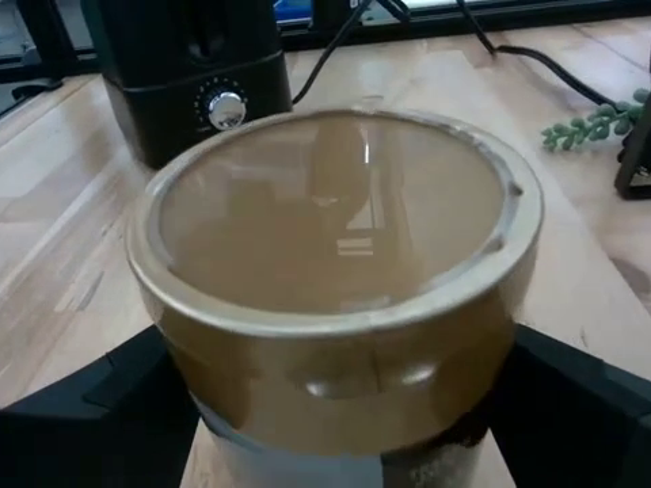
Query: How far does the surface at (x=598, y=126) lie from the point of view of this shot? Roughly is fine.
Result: 28 centimeters
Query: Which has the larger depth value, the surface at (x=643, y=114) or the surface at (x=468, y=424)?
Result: The surface at (x=643, y=114)
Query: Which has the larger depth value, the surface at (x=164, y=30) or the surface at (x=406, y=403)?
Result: The surface at (x=164, y=30)
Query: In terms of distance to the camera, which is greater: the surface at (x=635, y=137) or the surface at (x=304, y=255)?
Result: The surface at (x=635, y=137)
